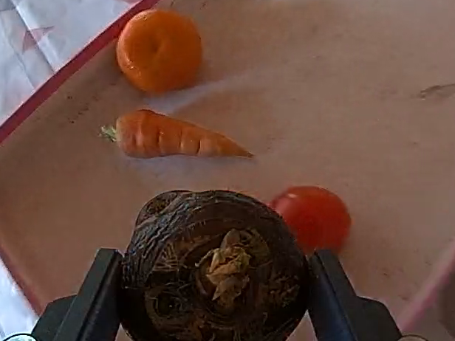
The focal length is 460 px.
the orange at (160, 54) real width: 4.0 cm
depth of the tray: 21.7 cm
